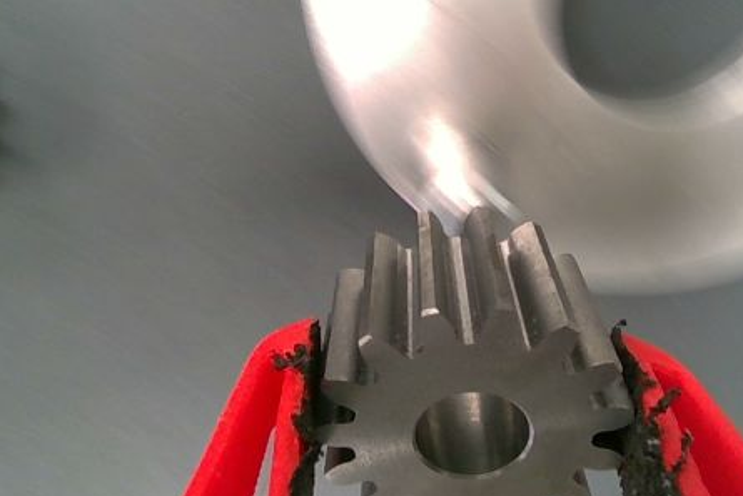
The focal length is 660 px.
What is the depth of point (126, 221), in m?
0.155
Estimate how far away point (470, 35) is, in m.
0.128
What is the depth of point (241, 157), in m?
0.148
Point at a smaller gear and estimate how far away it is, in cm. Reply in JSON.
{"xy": [475, 386], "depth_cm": 8.0}
